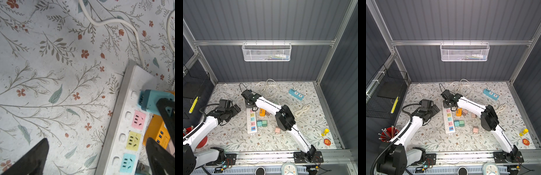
depth to the pink socket @ [138, 119] - 20.3 centimeters
the teal plug @ [154, 101] to the pink socket @ [138, 119] straight line - 5.2 centimeters
proximity winner pixel [155, 8] vs the teal plug @ [154, 101] - The teal plug @ [154, 101]
z offset pixel [115, 103] from pixel [31, 114] - 4.4 centimeters
